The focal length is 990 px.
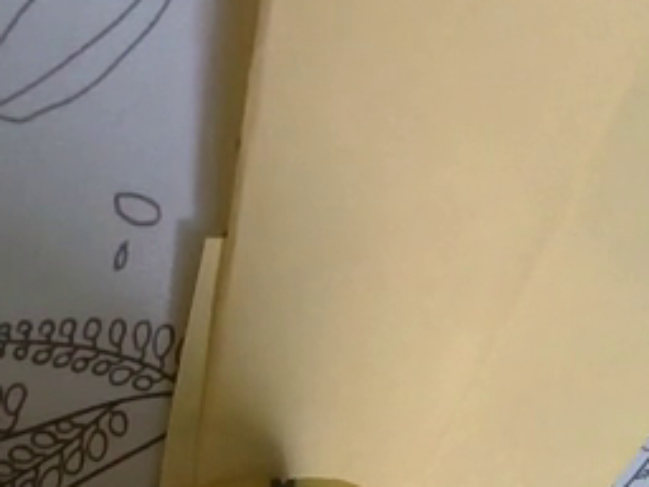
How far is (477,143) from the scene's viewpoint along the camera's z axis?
0.099 m

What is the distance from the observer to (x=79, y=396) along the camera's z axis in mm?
80

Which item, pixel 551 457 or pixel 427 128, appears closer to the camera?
pixel 427 128

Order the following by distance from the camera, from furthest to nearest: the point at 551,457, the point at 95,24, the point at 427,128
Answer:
the point at 551,457, the point at 427,128, the point at 95,24

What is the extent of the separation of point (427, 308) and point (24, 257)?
1.70 inches

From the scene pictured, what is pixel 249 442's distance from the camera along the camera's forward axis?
9.1cm

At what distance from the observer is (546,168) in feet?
0.352

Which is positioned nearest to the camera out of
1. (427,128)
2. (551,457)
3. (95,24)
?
(95,24)

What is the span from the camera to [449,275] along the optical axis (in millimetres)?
102

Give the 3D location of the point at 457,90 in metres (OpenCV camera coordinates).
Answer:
(0.013, -0.015, 0.095)

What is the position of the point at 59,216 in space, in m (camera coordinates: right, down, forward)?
(-0.020, -0.002, 0.074)

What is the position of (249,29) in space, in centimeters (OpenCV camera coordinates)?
(-0.6, -1.8, 8.0)

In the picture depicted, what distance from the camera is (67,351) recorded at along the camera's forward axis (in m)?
0.078

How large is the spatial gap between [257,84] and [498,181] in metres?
0.032

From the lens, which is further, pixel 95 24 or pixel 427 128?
pixel 427 128

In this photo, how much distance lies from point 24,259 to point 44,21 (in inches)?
0.70

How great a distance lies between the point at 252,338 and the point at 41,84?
0.030m

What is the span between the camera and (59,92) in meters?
0.071

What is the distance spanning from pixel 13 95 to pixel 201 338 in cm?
2.8

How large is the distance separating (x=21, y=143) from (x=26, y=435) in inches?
0.93

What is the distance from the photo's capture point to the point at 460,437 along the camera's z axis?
0.111m

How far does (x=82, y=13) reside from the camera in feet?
0.231
